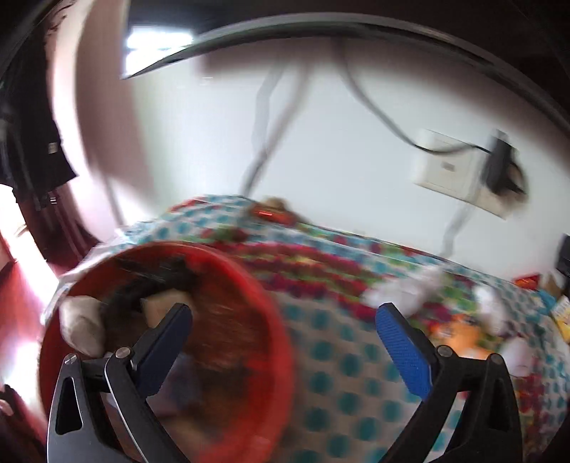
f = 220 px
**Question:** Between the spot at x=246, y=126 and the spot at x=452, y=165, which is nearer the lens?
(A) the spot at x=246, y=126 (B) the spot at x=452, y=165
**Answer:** B

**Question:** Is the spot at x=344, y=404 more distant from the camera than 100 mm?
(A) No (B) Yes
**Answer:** B

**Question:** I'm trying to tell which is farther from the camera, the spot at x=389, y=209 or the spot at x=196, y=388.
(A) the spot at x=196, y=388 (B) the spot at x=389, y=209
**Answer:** B

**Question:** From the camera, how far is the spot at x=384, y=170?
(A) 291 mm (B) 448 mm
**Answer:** A

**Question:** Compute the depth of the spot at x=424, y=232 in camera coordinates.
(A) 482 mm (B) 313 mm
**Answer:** B

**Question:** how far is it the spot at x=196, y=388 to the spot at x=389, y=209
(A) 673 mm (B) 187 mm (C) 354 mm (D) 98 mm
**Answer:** C

